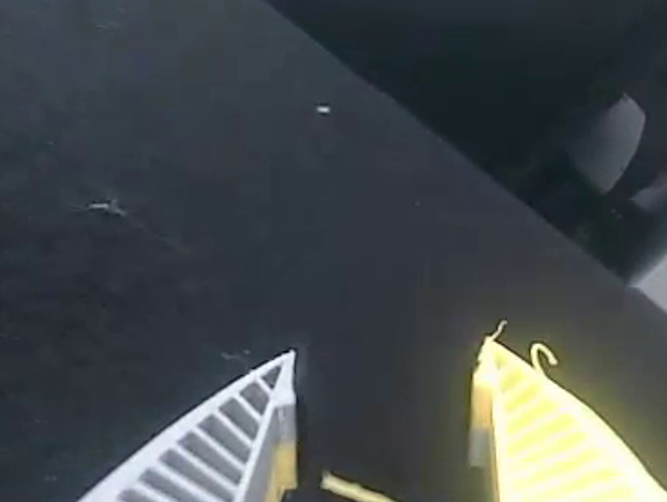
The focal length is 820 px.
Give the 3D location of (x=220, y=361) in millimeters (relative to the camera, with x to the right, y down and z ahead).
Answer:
(-40, 39, 297)

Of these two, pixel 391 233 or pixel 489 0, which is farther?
pixel 489 0

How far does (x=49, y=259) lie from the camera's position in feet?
0.964

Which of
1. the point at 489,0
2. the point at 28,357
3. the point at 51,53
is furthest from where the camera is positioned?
the point at 489,0

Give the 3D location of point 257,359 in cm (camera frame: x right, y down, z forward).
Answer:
(-2.8, 3.9, 30.5)

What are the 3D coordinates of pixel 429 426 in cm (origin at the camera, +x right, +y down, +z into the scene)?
(3.8, 7.0, 32.7)

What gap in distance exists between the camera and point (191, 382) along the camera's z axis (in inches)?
11.23

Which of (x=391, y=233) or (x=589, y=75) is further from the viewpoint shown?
(x=589, y=75)

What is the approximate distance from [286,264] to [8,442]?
0.441 ft

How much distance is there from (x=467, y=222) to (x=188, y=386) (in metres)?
0.209

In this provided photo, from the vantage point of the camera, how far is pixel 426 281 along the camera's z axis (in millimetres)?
389

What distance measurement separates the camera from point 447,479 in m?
0.314

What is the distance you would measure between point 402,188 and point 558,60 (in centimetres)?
36.3

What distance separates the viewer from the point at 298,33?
0.487 metres

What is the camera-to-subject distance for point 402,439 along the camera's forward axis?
0.314m

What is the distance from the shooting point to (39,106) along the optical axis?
34.2 cm

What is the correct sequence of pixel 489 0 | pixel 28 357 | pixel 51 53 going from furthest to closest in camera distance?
1. pixel 489 0
2. pixel 51 53
3. pixel 28 357

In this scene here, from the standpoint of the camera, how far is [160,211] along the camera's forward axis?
33.3cm

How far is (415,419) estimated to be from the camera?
1.065 ft

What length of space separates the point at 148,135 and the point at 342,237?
0.095 metres

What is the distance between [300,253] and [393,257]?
5.3cm

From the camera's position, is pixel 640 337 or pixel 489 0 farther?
pixel 489 0

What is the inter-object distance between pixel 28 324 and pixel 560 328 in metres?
0.260
